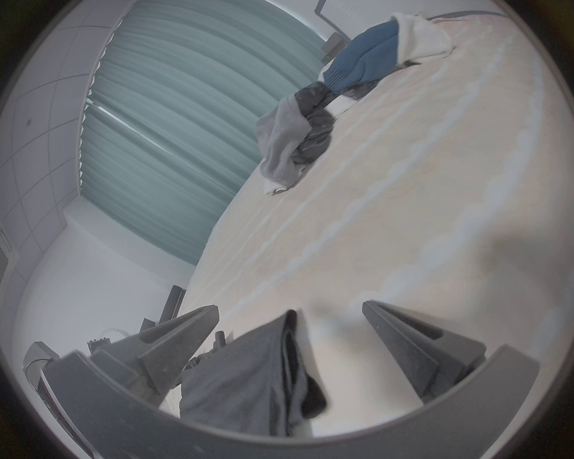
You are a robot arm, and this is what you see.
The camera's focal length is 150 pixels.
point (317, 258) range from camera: 14 cm
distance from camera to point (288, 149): 25 cm
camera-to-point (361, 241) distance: 11 cm
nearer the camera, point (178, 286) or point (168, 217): point (168, 217)
